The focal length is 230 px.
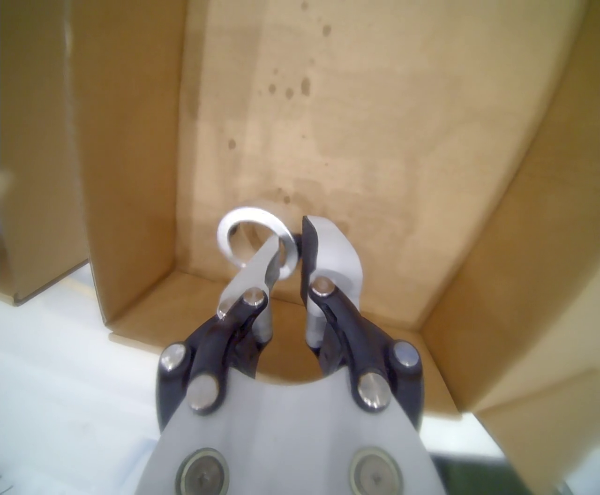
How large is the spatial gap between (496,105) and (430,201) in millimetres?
60

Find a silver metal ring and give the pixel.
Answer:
[248,214]

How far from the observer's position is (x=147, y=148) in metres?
0.115

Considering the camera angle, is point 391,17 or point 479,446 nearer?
point 391,17

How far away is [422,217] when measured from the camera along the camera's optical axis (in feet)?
0.465

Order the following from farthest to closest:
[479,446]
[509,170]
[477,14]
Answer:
1. [479,446]
2. [509,170]
3. [477,14]

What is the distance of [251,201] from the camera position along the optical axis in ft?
0.495

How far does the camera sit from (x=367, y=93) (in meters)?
0.118

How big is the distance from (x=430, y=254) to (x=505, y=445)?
116 mm

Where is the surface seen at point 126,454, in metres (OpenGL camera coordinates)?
(-0.163, -0.212, -0.204)

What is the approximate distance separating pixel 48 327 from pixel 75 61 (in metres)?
0.295

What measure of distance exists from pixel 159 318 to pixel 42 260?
7.9 centimetres

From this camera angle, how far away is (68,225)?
5.53 inches

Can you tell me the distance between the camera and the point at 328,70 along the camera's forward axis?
0.115 m

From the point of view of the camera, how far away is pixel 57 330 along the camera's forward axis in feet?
0.751

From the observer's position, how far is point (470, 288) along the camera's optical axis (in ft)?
0.460

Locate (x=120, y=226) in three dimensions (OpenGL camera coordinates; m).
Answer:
(-0.087, 0.007, -0.112)

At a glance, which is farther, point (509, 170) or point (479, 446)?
point (479, 446)
